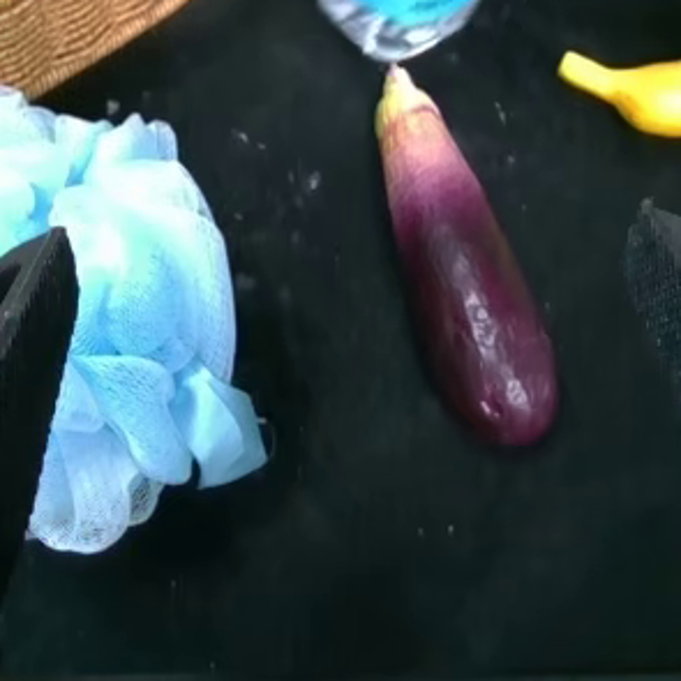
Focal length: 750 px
**Question:** I'd like the distance from the camera to the eggplant. Answer in a sentence.
**Answer:** Along the camera's viewing axis, the eggplant is 269 mm out.

**Question:** How much is the width of the eggplant? Answer in a sentence.
**Answer:** The eggplant is roughly 40 mm across.

